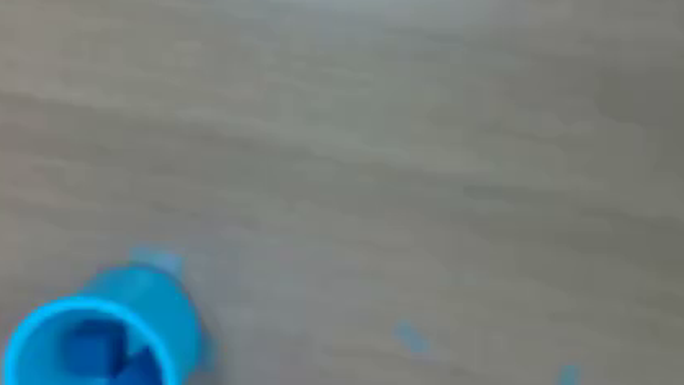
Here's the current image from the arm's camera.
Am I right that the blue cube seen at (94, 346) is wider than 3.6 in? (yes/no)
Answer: no
